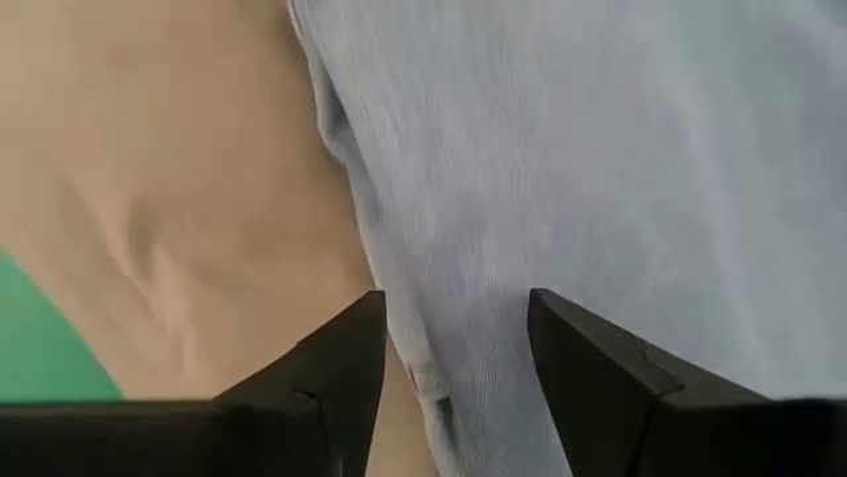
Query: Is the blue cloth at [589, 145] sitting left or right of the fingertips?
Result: From what I can see, right.
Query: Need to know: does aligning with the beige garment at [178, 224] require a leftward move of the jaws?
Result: yes
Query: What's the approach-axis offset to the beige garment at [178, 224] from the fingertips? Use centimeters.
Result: Roughly 3.1 cm.
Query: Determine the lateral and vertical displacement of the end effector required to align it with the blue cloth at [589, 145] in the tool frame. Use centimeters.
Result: It's 3.8 cm to the right and 3.7 cm up.
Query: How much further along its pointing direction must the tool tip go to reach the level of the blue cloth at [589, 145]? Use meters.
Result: That'd be 0.033 m.
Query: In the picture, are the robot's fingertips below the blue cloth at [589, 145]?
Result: Yes.
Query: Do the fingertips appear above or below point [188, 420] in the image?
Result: The fingertips appear above point [188, 420] in the image.
